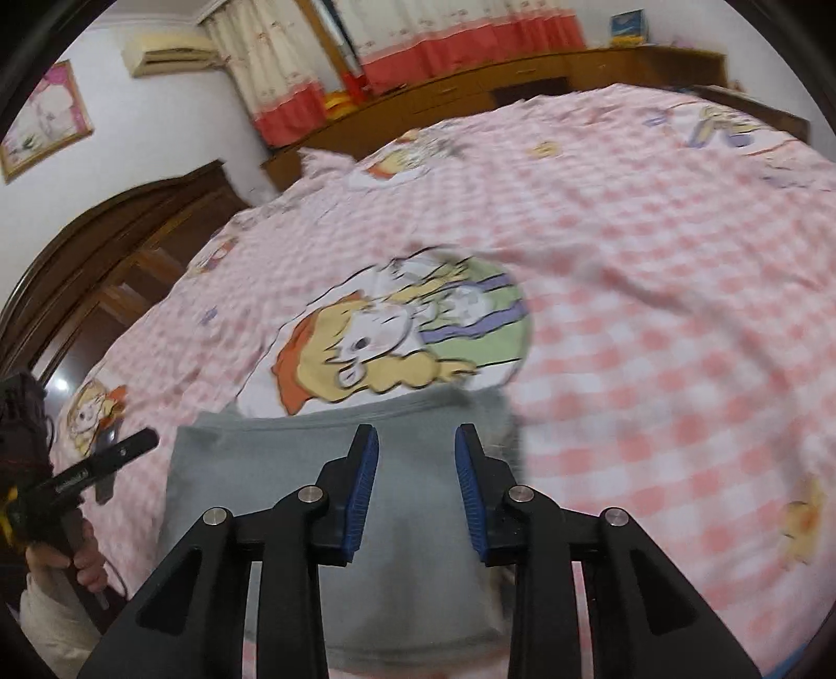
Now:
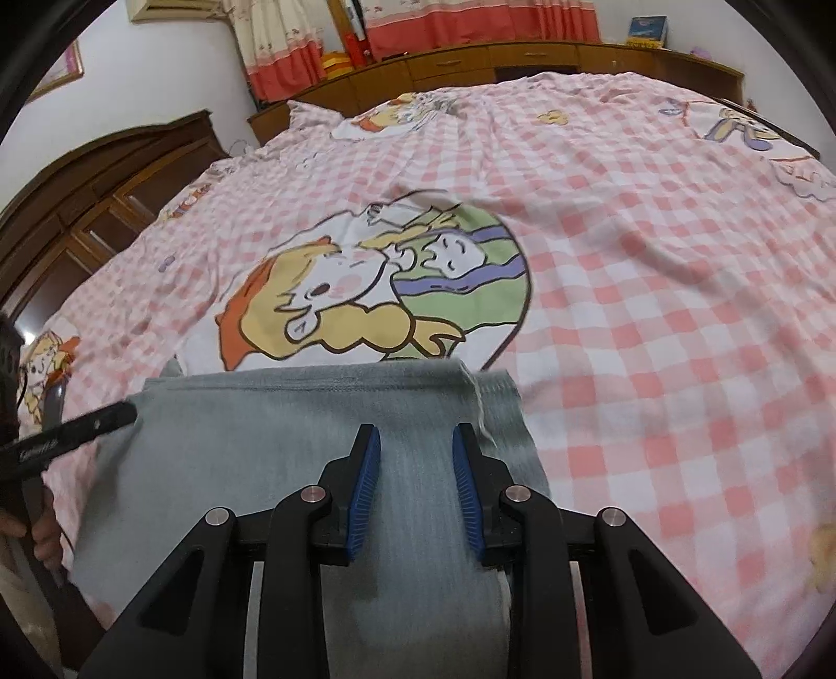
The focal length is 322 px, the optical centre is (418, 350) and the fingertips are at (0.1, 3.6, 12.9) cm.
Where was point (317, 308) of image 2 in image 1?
[362, 359]
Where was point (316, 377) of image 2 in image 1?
[361, 412]
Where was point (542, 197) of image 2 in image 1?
[537, 242]
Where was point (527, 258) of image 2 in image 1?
[527, 302]
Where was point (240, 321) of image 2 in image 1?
[295, 371]
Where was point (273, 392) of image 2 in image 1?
[327, 428]
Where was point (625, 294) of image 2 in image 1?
[606, 323]
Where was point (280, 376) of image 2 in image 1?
[332, 414]
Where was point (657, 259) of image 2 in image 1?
[633, 289]
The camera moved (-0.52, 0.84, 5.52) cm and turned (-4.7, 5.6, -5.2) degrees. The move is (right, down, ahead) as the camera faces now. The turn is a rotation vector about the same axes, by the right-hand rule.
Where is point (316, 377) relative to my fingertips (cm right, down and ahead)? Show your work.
In image 1: (361, 412)
Lens distortion: too large to triangulate
Depth by eye ≈ 14.1 cm
Right of the camera ≈ -4.7 cm
Down from the camera ≈ 1.2 cm
Offset = (right, down, depth) - fingertips = (-4.7, 1.2, 14.1) - (0.1, 3.6, 12.9) = (-4.8, -2.4, 1.2) cm
Would the fingertips close on that exact spot? no
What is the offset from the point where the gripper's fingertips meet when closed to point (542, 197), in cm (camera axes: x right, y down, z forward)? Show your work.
In image 1: (537, 242)
Lens distortion: too large to triangulate
Depth by eye ≈ 22.7 cm
Right of the camera ≈ 10.0 cm
Down from the camera ≈ -12.5 cm
Offset = (right, down, depth) - fingertips = (10.0, -12.5, 22.7) - (0.1, 3.6, 12.9) = (9.9, -16.1, 9.8) cm
Would the fingertips close on that exact spot? no
